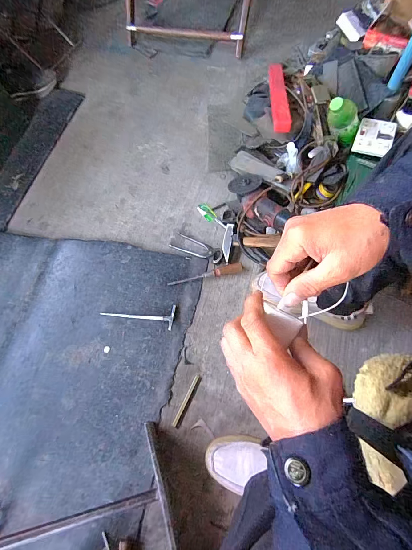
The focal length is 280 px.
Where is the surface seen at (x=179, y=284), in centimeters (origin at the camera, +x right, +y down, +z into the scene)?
(-7.1, 2.4, 74.3)

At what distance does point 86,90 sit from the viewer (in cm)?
104.0

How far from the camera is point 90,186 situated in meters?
0.897

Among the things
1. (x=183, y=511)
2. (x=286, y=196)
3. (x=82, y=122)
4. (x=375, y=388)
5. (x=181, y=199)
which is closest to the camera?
(x=375, y=388)

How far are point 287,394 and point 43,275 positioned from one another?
2.394 ft

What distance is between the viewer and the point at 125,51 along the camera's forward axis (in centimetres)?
114.0

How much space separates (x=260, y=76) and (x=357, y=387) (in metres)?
1.082

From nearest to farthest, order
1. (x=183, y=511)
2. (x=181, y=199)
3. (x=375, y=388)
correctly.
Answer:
(x=375, y=388) → (x=183, y=511) → (x=181, y=199)

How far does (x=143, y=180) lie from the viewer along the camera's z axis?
0.901m

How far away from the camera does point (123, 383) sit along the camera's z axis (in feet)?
2.107

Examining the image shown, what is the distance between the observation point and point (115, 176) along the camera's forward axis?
914 mm

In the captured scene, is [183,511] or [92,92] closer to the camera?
[183,511]

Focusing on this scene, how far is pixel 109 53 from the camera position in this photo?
1122 mm

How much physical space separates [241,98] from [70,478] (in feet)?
3.914

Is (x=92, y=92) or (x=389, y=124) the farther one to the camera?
(x=92, y=92)

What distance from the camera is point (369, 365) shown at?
423mm

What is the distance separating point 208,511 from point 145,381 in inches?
10.65

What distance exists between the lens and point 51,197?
0.877m

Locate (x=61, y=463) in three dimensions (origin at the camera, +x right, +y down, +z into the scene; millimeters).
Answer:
(-295, 384, 577)

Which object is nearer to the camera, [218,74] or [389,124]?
[389,124]

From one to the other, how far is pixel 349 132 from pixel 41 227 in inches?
34.68

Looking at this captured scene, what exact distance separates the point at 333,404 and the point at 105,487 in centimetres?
54.5

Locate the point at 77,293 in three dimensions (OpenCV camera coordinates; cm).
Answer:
(-33.4, 4.9, 73.2)
